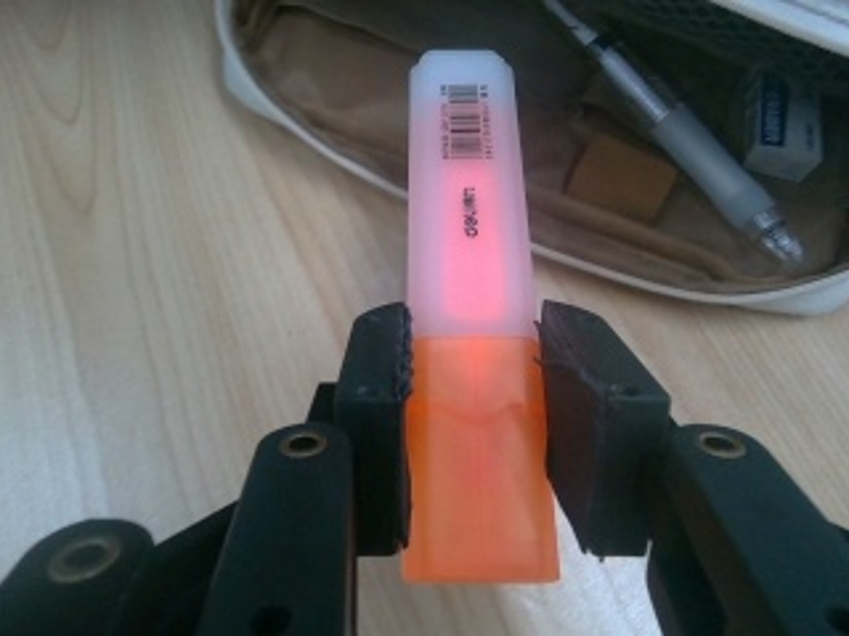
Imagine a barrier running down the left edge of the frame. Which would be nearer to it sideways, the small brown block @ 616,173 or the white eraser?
the small brown block
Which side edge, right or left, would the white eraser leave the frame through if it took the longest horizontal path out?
left
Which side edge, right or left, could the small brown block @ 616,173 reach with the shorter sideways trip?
right
